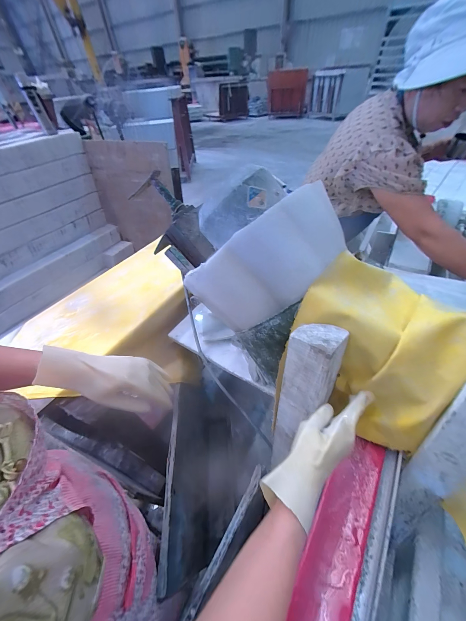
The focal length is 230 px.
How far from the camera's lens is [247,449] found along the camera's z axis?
3.465 feet

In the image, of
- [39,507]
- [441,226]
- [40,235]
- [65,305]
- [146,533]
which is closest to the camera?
[39,507]

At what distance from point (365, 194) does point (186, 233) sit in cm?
63.0

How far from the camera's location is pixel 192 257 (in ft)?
1.570

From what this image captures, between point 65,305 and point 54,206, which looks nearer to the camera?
point 65,305

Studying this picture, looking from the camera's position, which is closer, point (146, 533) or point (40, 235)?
point (146, 533)

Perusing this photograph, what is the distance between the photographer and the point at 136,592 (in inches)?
13.30

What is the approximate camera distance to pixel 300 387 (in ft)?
1.233

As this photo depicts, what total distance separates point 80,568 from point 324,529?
31.4 cm

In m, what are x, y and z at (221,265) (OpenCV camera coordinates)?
(-0.018, -0.071, 0.367)

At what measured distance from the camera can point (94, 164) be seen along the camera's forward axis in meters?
1.430

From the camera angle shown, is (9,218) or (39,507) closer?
(39,507)

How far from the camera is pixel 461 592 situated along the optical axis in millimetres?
763

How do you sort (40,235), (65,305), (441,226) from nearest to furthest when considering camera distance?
(441,226) < (65,305) < (40,235)

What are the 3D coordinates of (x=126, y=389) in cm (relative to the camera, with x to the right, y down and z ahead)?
(-15.7, 11.7, 34.6)

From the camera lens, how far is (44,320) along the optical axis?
681 mm

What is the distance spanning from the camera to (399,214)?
646 mm

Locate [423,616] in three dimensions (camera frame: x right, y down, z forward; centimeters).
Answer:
(35.9, 57.7, 44.1)

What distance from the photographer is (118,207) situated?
5.100ft

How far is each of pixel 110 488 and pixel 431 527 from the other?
682 mm

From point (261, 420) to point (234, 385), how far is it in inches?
8.81

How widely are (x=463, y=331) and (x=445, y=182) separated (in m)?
1.940

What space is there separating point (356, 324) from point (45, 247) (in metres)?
1.716
